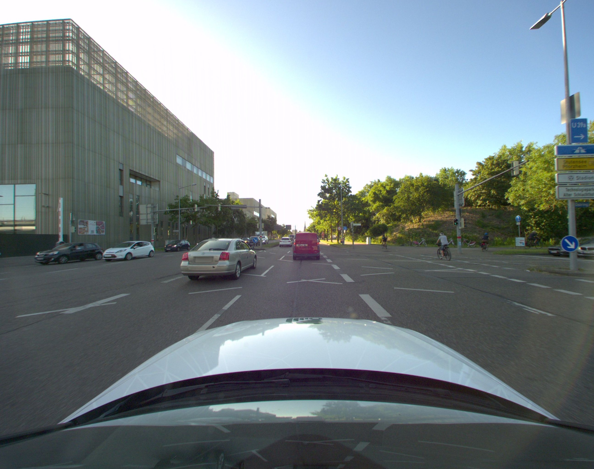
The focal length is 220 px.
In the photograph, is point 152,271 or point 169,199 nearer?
point 152,271

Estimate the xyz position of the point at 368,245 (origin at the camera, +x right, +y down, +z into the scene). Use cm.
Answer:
(946, 172, 3137)

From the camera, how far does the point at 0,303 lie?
534 cm

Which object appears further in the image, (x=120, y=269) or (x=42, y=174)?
(x=42, y=174)

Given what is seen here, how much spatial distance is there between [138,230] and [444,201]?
49231 millimetres

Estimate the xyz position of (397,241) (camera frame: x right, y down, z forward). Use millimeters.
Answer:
(14350, 1269, 32949)

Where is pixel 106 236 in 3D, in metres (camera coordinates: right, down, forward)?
(-26.36, 0.40, 30.12)

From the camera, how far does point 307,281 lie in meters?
7.25

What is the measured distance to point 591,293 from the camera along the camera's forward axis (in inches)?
209

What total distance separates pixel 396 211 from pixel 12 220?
173ft

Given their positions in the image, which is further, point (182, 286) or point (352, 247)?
point (352, 247)

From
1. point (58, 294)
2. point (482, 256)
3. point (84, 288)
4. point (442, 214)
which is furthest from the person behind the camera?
point (442, 214)

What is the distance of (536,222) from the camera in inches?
1050

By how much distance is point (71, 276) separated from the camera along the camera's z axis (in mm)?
9103

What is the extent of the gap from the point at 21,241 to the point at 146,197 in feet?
58.5

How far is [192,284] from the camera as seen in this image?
22.9 feet

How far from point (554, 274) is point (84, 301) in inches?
556

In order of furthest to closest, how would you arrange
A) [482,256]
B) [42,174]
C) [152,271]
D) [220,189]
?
[220,189]
[42,174]
[482,256]
[152,271]

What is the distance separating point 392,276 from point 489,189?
37.4 m

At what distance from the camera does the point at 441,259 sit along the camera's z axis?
45.7 feet

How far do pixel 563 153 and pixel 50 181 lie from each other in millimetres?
42358

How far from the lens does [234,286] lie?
6667 millimetres

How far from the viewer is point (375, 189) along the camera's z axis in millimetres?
51877
